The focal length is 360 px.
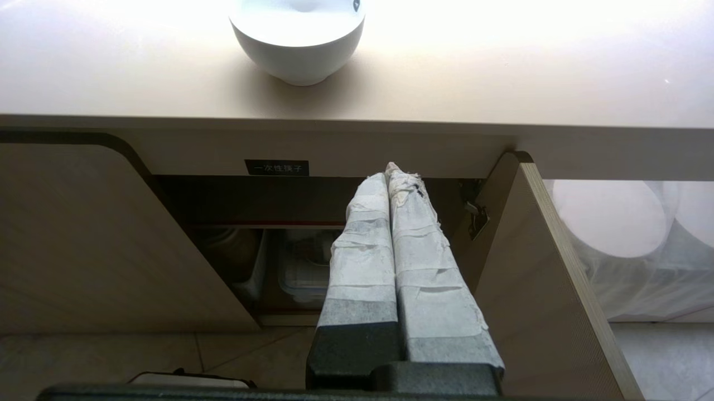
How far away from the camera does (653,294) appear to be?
36.13 inches

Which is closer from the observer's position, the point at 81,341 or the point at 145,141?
the point at 145,141

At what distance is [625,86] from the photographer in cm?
37.3

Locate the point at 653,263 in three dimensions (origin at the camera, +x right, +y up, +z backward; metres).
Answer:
(0.662, -0.139, -0.800)

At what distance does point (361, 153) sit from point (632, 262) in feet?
2.492

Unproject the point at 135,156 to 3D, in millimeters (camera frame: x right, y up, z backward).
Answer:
(-239, 49, -380)

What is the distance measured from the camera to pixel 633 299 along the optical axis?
95.1 cm

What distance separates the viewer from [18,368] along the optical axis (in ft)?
3.621

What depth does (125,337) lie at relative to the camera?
1166mm

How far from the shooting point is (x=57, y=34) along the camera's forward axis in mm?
356

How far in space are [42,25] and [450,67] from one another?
1.375 ft

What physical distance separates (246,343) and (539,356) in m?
1.053

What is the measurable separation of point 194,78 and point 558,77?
1.200 feet

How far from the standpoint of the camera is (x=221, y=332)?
1203 millimetres

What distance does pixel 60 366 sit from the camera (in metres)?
1.115

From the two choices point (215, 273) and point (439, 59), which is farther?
point (215, 273)

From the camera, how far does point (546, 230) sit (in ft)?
1.095

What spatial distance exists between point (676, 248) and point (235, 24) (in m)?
1.006

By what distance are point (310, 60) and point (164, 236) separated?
0.386 m

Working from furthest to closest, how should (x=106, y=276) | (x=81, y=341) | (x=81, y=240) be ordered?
(x=81, y=341), (x=106, y=276), (x=81, y=240)

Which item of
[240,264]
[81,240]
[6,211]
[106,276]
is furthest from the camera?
[240,264]

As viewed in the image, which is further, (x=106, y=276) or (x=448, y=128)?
(x=106, y=276)

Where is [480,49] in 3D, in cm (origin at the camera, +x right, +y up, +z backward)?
(13.0, 16.4, -38.5)
